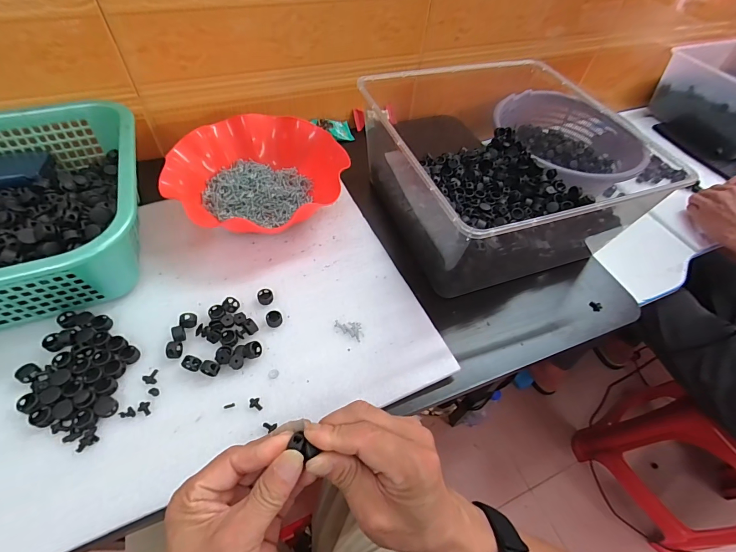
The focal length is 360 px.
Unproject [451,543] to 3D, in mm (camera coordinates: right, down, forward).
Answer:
(59, 188, 251)

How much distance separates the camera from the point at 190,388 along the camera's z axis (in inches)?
13.69

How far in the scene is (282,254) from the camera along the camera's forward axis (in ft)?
1.50

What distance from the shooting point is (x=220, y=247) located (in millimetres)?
461

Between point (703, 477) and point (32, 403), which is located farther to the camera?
point (703, 477)

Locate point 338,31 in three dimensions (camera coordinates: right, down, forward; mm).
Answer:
(-45, -377, 549)

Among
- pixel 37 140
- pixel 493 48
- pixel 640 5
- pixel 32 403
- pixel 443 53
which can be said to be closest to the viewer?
pixel 32 403

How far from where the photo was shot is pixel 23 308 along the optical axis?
35.0 centimetres

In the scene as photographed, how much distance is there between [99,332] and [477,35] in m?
0.77

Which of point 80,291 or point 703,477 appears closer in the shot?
point 80,291

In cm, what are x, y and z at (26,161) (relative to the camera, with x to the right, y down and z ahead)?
(-46.0, -15.4, 47.9)

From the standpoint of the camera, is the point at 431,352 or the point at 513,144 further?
the point at 513,144

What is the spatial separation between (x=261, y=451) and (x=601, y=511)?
3.957ft

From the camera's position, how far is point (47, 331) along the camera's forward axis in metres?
0.36

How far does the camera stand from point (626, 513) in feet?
3.25

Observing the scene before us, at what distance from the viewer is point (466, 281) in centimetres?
41.0

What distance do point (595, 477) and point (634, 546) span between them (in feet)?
0.62

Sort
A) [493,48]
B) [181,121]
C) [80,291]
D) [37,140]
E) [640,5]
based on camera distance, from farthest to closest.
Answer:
[640,5], [493,48], [181,121], [37,140], [80,291]

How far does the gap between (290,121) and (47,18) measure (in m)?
0.29

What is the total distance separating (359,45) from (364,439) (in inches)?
23.53

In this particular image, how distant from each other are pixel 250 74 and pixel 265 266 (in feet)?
1.04

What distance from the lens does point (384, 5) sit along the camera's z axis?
54.8cm

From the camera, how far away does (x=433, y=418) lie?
1.13m
